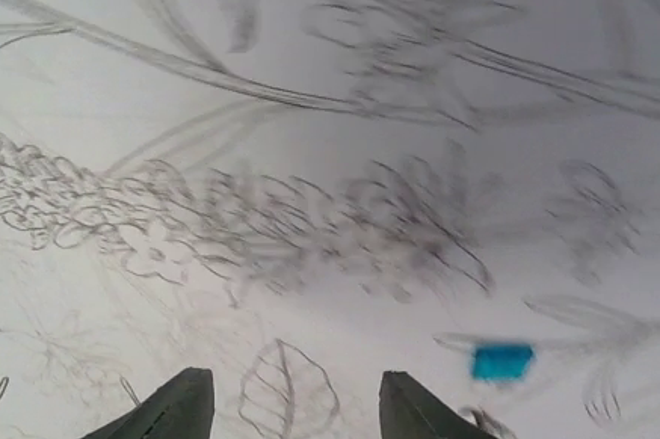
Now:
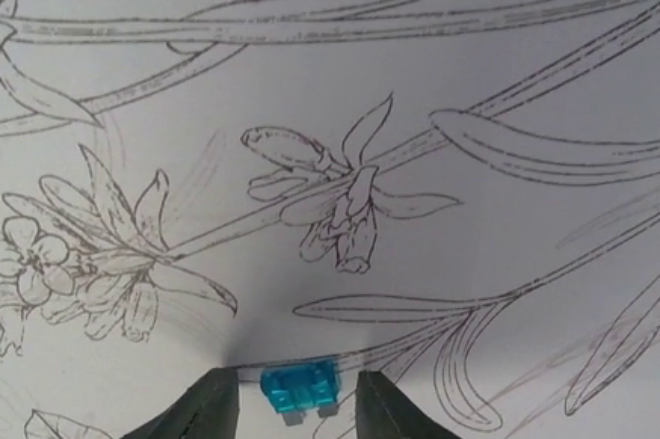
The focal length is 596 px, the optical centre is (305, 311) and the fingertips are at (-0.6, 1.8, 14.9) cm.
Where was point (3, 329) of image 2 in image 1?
[300, 267]
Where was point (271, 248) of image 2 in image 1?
[538, 251]
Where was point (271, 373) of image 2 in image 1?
[484, 347]
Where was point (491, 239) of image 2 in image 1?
out of view
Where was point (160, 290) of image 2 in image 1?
[443, 265]
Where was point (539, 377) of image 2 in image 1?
out of view
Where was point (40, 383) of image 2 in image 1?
[299, 319]
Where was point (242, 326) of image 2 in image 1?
[484, 306]
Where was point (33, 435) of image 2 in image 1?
[264, 362]
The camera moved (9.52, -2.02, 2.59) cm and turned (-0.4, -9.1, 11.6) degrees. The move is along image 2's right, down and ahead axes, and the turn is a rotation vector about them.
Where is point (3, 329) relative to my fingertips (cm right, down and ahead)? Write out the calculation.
Same point in image 1: (300, 267)
Lens distortion: small
With the camera's turn undone = (300, 267) rotated by (0.4, 9.1, -11.6) degrees = (385, 255)
Disparity in x = 385 - 3 = 382 px
Pixels from centre = 385 - 305 = 80 px
Depth = (focal length · move right - pixels from centre · move ahead) / disparity = (596 · 9.52 - 80 · 2.59) / 382 = (5673.92 - 207.2) / 382 = 5466.72 / 382 = 14.3 cm
Right of the camera = (x - centre x) · depth / focal length = (3 - 305) · 14.3 / 596 = -7.2 cm
Down from the camera = (y - centre y) · depth / focal length = (329 - 311) · 14.3 / 596 = 0.4 cm
From the fingertips = (right, down, depth) - fingertips = (-7.2, 0.4, 14.3) - (-0.6, 1.8, 14.9) = (-6.6, -1.4, -0.6) cm
Would the fingertips close on that exact spot? no
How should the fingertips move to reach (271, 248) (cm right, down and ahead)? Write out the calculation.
Same point in image 1: (538, 251)
Lens distortion: small
With the camera's turn undone = (538, 251) rotated by (0.4, 9.1, -11.6) degrees = (636, 183)
Disparity in x = 636 - 271 = 365 px
Pixels from centre = 636 - 305 = 331 px
Depth = (focal length · move right - pixels from centre · move ahead) / disparity = (596 · 9.52 - 331 · 2.59) / 365 = (5673.92 - 857.29) / 365 = 4816.63 / 365 = 13.2 cm
Right of the camera = (x - centre x) · depth / focal length = (271 - 305) · 13.2 / 596 = -0.8 cm
Down from the camera = (y - centre y) · depth / focal length = (248 - 311) · 13.2 / 596 = -1.4 cm
From the fingertips = (right, down, depth) - fingertips = (-0.8, -1.4, 13.2) - (-0.6, 1.8, 14.9) = (-0.2, -3.2, -1.7) cm
Would the fingertips close on that exact spot? no
